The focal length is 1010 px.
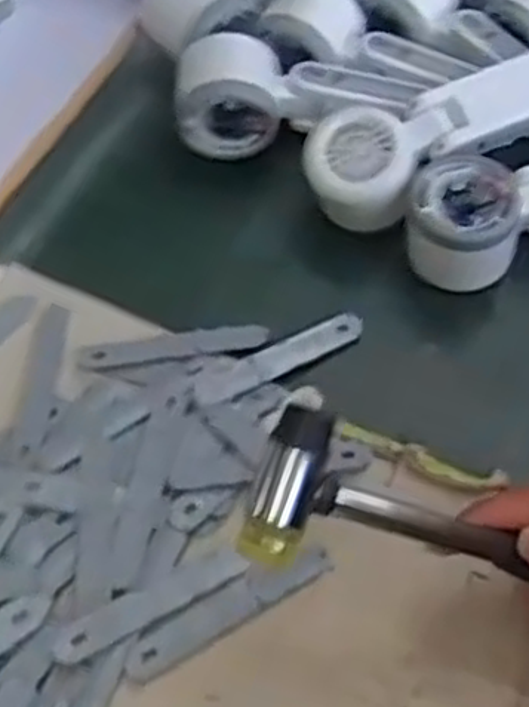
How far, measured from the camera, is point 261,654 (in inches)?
17.92

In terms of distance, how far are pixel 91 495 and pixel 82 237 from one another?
0.155 meters

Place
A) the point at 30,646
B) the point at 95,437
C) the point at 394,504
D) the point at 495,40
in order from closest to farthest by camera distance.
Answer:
the point at 394,504 < the point at 30,646 < the point at 95,437 < the point at 495,40

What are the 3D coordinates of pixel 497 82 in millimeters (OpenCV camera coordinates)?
(127, -148, 532)

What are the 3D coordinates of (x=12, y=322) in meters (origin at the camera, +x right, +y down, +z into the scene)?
(-0.128, -0.018, 0.532)

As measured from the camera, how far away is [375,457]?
493mm

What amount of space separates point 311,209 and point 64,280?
140 mm

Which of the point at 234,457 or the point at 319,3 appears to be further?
the point at 319,3

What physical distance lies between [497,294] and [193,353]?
16.5cm

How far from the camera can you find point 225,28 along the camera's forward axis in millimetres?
592

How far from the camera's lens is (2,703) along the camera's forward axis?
1.442 feet

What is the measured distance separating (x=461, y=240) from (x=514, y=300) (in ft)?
0.192

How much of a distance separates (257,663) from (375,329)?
0.569ft

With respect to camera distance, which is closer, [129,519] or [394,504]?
[394,504]

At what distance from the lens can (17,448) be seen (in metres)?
0.495

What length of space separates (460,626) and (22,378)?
0.786 feet

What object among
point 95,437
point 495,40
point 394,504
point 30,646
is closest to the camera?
point 394,504

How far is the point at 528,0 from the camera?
0.572 meters

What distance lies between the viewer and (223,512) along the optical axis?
48.0 cm

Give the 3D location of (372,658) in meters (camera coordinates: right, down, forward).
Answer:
(0.048, 0.129, 0.456)

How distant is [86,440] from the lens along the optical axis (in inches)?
19.51

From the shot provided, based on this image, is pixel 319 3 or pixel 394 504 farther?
pixel 319 3

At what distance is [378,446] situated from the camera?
0.495 m
